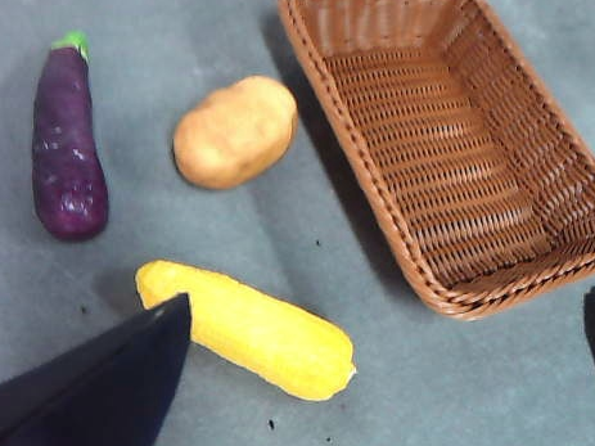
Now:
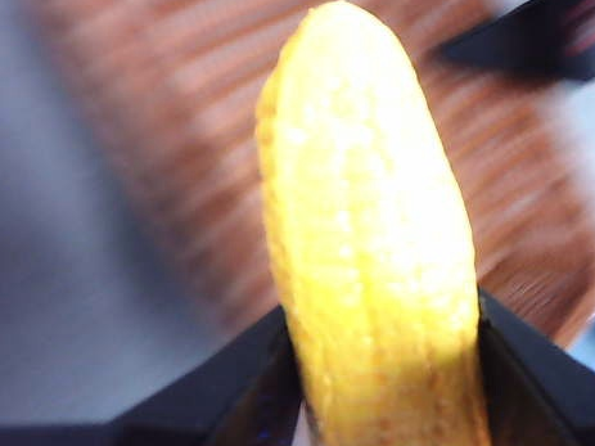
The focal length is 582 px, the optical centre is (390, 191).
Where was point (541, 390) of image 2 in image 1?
on the gripper
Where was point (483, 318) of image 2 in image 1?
moved
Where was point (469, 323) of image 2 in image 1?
moved
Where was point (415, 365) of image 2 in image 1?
moved
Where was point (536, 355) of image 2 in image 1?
on the gripper
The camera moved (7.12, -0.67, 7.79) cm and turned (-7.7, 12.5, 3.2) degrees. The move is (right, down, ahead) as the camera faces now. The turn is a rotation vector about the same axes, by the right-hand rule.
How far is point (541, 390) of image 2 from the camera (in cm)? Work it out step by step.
In image 1: it moves with the camera, so can't triangulate
Depth by eye ≈ 9.3 cm
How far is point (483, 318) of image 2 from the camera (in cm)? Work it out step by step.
In image 1: it moved, so can't triangulate
Depth by eye ≈ 12.0 cm
